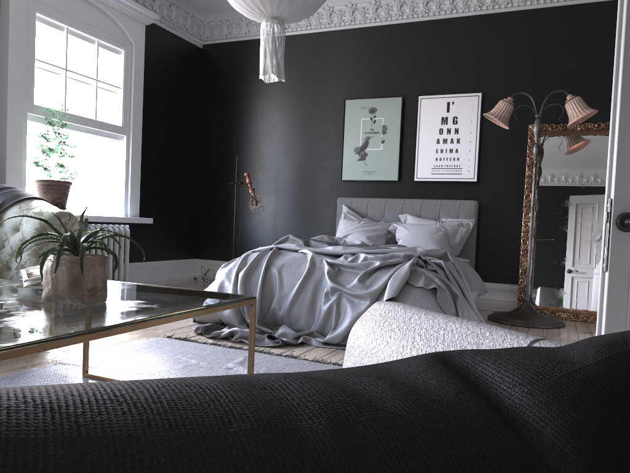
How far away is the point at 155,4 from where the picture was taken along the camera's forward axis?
7.06 m

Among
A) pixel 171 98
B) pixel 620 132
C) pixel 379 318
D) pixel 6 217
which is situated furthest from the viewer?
pixel 171 98

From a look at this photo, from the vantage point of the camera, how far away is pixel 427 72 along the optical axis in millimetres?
6799

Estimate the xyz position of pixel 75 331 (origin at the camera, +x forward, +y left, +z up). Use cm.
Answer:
(165, 73, -26)

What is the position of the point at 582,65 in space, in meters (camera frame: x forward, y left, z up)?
(6.10, -3.00, 2.03)

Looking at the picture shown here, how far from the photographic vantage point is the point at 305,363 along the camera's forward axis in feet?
11.9

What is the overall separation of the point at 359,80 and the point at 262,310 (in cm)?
394

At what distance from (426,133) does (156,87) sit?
3.60 metres

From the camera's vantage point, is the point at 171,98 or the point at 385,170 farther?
the point at 171,98

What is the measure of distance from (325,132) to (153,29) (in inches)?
103

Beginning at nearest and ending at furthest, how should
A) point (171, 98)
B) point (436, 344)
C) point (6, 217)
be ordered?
point (436, 344) < point (6, 217) < point (171, 98)

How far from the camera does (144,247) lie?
722 cm

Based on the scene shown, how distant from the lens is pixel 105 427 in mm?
252

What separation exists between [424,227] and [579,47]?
2.65m

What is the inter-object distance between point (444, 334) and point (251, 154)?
7.33 meters

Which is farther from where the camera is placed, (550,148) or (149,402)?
(550,148)

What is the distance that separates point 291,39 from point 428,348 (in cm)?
746

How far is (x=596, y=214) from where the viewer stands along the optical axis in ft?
19.6

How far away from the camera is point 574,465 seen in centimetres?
32

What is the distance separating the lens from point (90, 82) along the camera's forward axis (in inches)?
242

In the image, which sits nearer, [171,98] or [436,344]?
[436,344]

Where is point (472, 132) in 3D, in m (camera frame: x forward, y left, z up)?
(6.54, -1.89, 1.37)

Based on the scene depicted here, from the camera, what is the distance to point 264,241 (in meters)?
7.77
